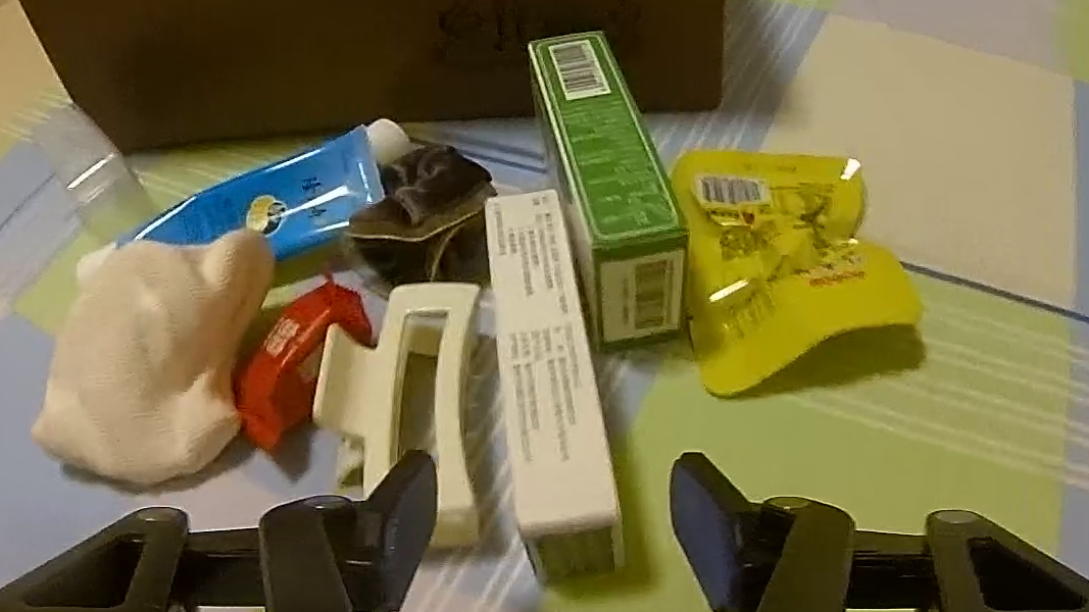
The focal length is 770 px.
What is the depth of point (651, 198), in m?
0.232
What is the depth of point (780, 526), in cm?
9.6
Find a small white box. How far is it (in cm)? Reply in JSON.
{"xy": [566, 508], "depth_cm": 18.6}
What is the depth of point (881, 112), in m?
0.331
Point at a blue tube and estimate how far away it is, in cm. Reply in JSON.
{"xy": [300, 200], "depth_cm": 30.1}
